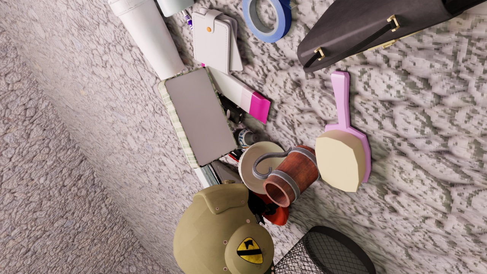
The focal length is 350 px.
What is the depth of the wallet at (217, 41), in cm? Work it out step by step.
Opposite edges: (218, 10), (218, 70)
Physical size across the line of sight ~ 11.6 cm
Size in pixels = 70 - 10 = 60 px
Distance = focal length * physical size / size in pixels = 350 * 11.6 / 60 = 67.7 cm
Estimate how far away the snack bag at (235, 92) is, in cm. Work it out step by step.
Opposite edges: (208, 68), (269, 110)
Physical size across the line of sight ~ 16.0 cm
Size in pixels = sqrt((269 - 208)**2 + (110 - 68)**2) = 74 px
Distance = focal length * physical size / size in pixels = 350 * 16.0 / 74 = 75.7 cm
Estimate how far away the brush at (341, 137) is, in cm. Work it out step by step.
Opposite edges: (333, 71), (355, 192)
Physical size across the line of sight ~ 20.9 cm
Size in pixels = sqrt((355 - 333)**2 + (192 - 71)**2) = 123 px
Distance = focal length * physical size / size in pixels = 350 * 20.9 / 123 = 59.5 cm
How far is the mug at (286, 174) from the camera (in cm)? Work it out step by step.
Opposite edges: (263, 187), (314, 152)
Physical size across the line of sight ~ 12.7 cm
Size in pixels = sqrt((314 - 263)**2 + (187 - 152)**2) = 62 px
Distance = focal length * physical size / size in pixels = 350 * 12.7 / 62 = 71.7 cm
